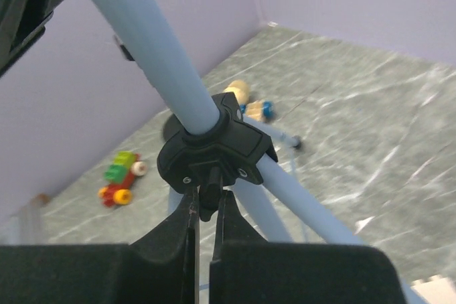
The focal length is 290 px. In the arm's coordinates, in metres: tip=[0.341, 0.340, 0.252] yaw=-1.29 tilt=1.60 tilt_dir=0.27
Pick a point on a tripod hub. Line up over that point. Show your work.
Tripod hub: at (215, 150)
Going straight down, the gripper lands at: (212, 195)
Error right in the picture ≈ 0.011 m
Error up in the picture ≈ 0.009 m
Picture right, in the arm's axes = (cos(yaw), sin(yaw)) = (cos(-1.29), sin(-1.29)) = (0.277, -0.961)
Picture up, in the arm's axes = (-sin(yaw), cos(yaw)) = (0.961, 0.277)
Move = error right * picture right + error up * picture up = 0.011 * (0.277, -0.961) + 0.009 * (0.961, 0.277) = (0.012, -0.008) m
New position = tip + move = (0.341, 0.340) + (0.012, -0.008) = (0.353, 0.332) m
Length of the move = sqrt(0.012^2 + (-0.008)^2) = 0.014 m
Lined up before the move (within 0.02 m)? 0.014 < 0.02, so yes
